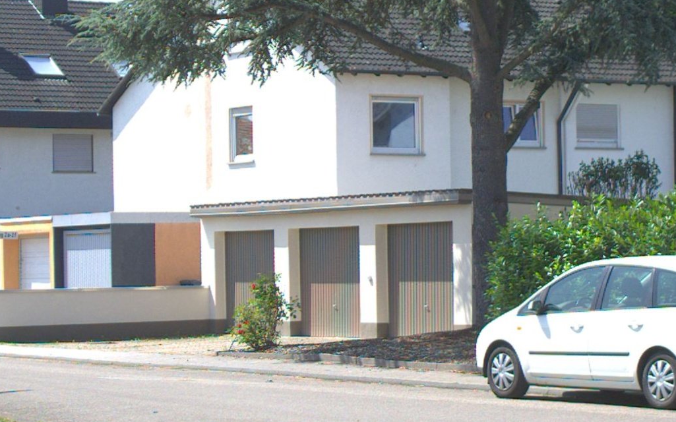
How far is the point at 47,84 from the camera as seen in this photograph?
73.3m

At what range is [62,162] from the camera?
7286cm

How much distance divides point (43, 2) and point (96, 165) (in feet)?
25.4

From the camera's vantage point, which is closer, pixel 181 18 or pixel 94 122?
pixel 181 18

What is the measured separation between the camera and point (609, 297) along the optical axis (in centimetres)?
2457

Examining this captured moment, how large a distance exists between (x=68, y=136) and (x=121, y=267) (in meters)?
22.1

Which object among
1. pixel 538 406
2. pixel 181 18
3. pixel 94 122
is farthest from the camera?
pixel 94 122

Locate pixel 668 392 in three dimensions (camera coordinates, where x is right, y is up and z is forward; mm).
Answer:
(3403, -1863, 23407)

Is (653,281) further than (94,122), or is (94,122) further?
(94,122)

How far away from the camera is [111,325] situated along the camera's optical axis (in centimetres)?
4576

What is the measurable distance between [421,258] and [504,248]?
6.41 metres

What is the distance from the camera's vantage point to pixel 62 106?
7201cm

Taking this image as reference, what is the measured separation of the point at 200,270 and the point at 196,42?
1574 centimetres

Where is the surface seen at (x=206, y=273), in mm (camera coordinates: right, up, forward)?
(-3009, -1432, 51692)

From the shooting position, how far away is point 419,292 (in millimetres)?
41806

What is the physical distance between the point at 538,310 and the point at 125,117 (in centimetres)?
4846

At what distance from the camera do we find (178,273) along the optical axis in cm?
5139

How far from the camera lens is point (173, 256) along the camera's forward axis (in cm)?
5122

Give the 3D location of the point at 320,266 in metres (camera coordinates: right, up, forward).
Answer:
(-0.33, -1.09, 44.76)

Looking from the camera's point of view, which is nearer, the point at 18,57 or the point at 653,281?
the point at 653,281

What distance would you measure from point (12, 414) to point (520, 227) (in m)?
13.0

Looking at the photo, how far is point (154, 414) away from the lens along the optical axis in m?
23.2

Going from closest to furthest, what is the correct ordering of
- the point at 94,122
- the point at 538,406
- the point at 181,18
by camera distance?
the point at 538,406
the point at 181,18
the point at 94,122
